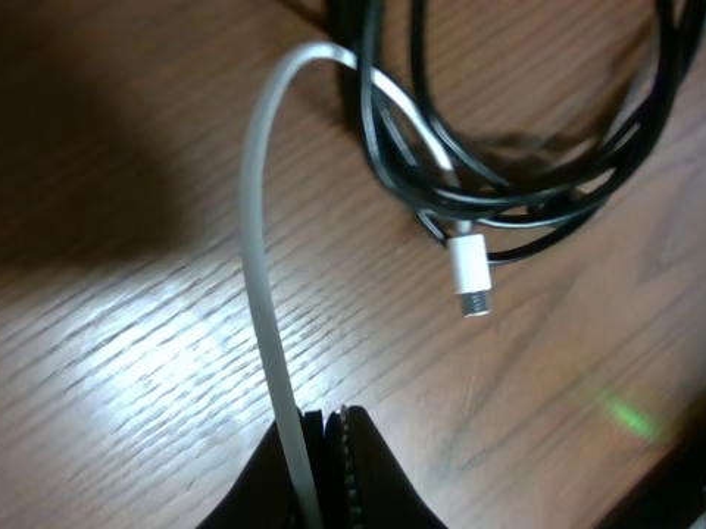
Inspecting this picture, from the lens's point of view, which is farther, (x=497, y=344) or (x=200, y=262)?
(x=497, y=344)

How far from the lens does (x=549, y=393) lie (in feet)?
0.74

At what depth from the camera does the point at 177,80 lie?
0.11m

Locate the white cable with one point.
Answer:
(255,265)

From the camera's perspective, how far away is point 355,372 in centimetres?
16.2

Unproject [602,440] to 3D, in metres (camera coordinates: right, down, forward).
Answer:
(0.136, 0.096, 0.268)

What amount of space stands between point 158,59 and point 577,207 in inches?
5.31

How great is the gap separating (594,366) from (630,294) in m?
0.04

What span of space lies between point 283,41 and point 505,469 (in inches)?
8.20

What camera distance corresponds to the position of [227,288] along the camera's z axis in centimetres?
12.9

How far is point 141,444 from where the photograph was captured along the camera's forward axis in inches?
5.13

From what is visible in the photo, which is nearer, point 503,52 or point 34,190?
point 34,190

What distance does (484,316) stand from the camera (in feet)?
0.61

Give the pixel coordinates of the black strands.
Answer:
[542,199]

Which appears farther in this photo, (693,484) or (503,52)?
(693,484)

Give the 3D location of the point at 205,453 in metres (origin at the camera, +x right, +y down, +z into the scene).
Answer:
(-0.045, 0.057, 0.142)

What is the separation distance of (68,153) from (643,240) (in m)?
0.23

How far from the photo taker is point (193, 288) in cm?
12.4

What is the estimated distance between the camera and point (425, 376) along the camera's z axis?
18.0cm
